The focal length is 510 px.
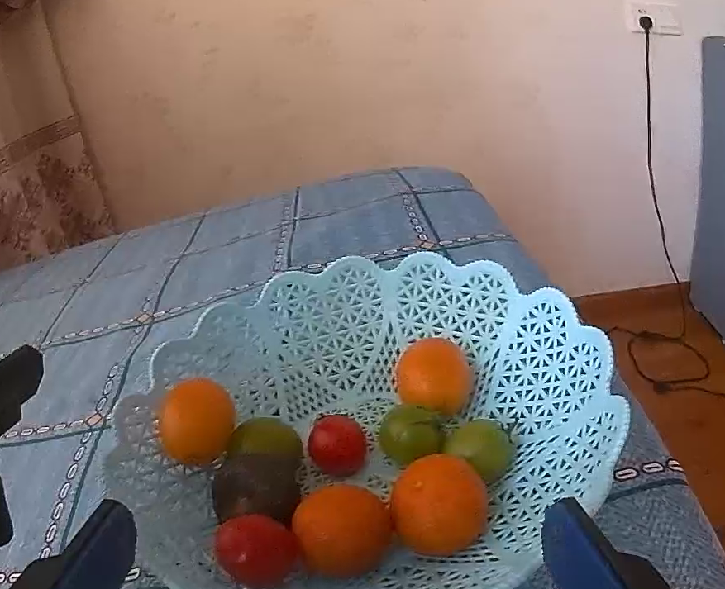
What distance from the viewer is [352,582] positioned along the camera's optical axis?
16.7 centimetres

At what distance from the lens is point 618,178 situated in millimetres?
1296

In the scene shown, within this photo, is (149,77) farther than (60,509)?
Yes

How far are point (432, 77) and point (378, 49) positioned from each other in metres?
0.149

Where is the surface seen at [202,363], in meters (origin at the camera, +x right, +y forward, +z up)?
(-0.084, 0.257, -0.035)

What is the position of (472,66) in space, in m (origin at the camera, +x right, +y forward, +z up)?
(0.274, 1.157, 0.572)

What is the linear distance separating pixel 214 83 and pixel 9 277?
745mm

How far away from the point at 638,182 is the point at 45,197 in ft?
5.289

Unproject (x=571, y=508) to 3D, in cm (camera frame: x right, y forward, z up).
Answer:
(4.5, 9.3, -4.3)

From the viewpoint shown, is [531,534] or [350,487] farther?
[350,487]

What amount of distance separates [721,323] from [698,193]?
1.303 feet

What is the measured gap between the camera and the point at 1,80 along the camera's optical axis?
0.901 meters

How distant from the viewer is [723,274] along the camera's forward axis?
1.233 meters

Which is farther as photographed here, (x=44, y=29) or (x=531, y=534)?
(x=44, y=29)

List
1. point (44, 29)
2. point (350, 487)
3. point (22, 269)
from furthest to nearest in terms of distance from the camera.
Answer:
point (44, 29) > point (22, 269) > point (350, 487)

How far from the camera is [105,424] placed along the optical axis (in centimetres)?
30.1

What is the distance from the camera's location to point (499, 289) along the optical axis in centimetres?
25.9

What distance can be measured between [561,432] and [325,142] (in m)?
1.147

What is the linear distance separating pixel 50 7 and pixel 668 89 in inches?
65.33

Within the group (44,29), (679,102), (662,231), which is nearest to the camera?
(44,29)

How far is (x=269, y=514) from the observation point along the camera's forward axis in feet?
0.580

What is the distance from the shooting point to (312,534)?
16.3 cm

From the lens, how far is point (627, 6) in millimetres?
1057
